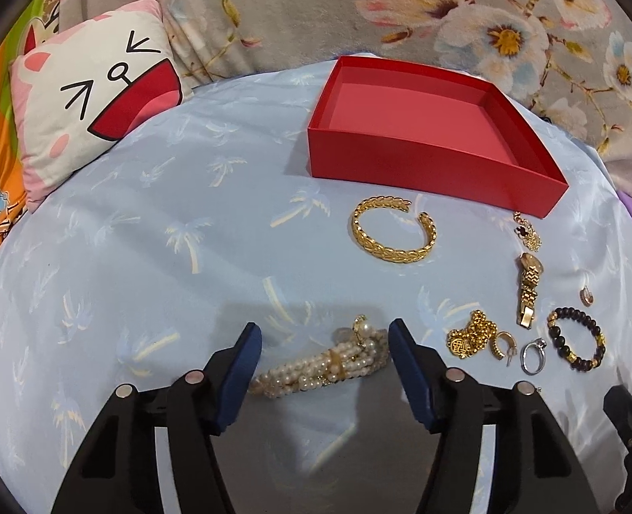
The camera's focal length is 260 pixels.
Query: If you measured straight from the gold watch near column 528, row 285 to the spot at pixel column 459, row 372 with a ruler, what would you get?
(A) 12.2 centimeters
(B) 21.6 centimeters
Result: (A) 12.2 centimeters
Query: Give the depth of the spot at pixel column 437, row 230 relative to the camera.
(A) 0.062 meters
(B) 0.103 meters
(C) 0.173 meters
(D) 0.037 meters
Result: (C) 0.173 meters
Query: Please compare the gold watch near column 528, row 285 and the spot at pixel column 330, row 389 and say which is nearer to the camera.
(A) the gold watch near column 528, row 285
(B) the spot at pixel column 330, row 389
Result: (B) the spot at pixel column 330, row 389
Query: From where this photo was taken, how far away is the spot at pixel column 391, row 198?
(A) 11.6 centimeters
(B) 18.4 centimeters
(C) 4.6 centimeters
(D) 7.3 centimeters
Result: (B) 18.4 centimeters
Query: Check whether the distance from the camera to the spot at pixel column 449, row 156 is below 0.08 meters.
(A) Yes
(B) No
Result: (B) No
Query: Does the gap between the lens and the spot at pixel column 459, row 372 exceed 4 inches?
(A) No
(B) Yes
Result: (A) No
